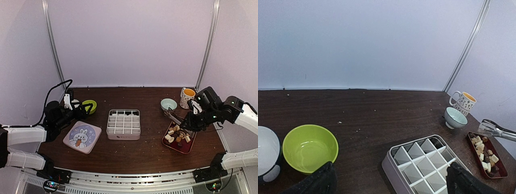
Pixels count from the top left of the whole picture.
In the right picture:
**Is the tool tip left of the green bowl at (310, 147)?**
No.

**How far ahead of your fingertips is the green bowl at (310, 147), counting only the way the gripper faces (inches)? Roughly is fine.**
Around 5 inches.

